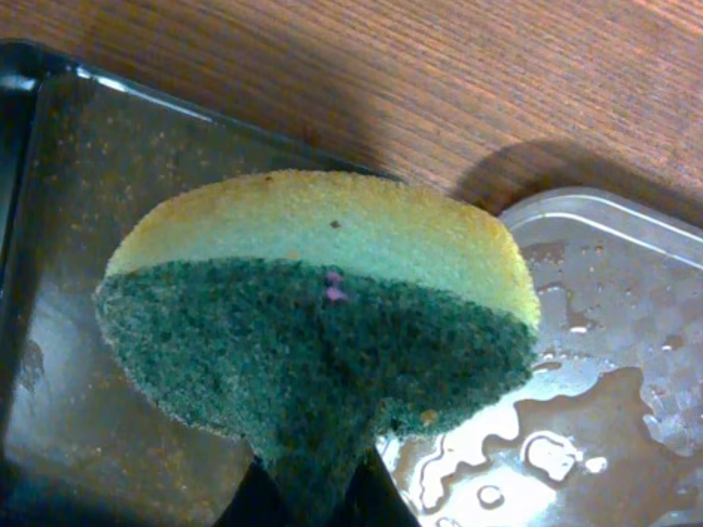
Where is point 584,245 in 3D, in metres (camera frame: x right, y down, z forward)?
(0.113, -0.009, 0.240)

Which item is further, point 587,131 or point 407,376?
point 587,131

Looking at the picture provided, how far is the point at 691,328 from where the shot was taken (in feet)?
0.842

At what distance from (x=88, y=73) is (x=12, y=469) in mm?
224

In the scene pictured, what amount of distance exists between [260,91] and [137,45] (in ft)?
0.187

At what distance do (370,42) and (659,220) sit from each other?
157 millimetres

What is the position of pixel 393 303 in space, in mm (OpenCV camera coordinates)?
(6, 6, 67)

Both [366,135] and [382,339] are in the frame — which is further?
[366,135]

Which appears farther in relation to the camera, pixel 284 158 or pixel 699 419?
pixel 699 419

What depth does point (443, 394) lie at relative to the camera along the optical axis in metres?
0.076

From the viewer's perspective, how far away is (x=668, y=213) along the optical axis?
0.779 feet

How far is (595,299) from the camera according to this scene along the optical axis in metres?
0.249

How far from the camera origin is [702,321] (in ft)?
0.839

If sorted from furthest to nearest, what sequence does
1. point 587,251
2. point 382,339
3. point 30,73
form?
point 587,251, point 30,73, point 382,339

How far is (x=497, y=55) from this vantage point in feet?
0.701

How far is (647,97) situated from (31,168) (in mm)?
282

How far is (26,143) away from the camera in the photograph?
0.210m

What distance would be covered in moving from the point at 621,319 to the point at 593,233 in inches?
2.00

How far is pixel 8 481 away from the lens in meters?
0.264

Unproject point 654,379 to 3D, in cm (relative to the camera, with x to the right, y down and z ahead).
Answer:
(16.1, 6.2, 26.4)

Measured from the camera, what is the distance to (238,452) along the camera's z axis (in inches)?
10.41

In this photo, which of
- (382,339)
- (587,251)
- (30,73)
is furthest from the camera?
(587,251)

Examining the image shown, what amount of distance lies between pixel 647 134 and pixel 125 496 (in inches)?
13.07
